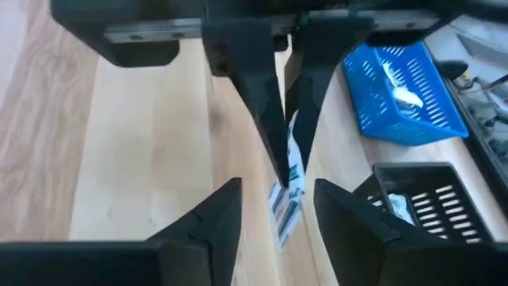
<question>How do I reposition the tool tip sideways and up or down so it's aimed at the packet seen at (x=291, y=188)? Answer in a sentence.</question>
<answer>It needs 0.3 inches to the right and 0.2 inches down.</answer>
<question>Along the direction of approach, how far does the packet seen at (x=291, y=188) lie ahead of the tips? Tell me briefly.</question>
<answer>0.3 inches in the pointing direction.</answer>
